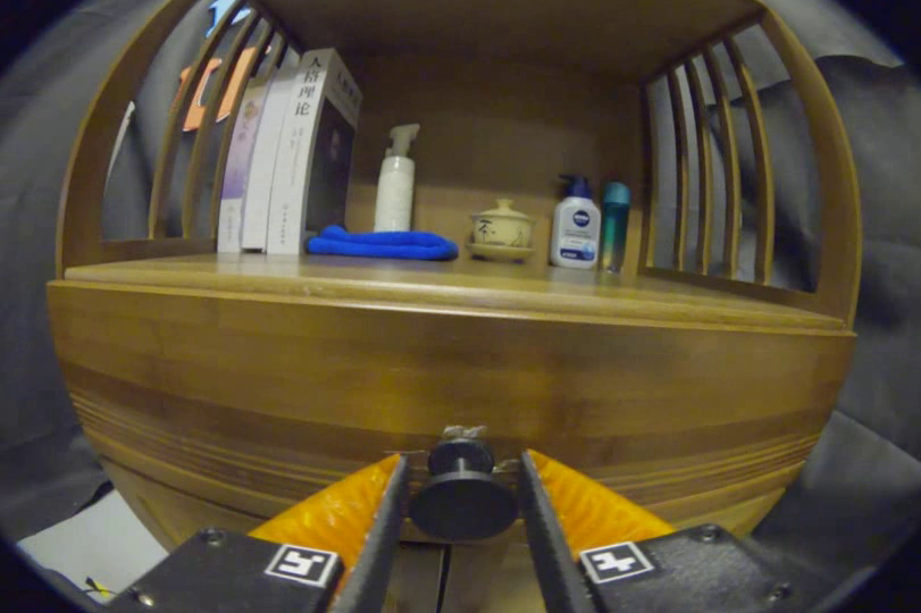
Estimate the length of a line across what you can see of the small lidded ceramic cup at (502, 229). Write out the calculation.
Real size ≈ 6.8 cm
Endpoints: (472, 227), (532, 232)
Size in pixels = √((532 − 472)² + (232 − 227)²) = 60 px
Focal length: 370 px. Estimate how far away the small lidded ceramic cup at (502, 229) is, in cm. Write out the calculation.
Depth = focal length × real size ÷ size in pixels = 370 × 6.8 ÷ 60 = 41.9 cm
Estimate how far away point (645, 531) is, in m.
0.08
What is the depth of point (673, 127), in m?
0.35
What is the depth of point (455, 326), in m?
0.13
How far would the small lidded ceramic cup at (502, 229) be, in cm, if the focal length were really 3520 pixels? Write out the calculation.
Depth = focal length × real size ÷ size in pixels = 3520 × 6.8 ÷ 60 = 398.9 cm
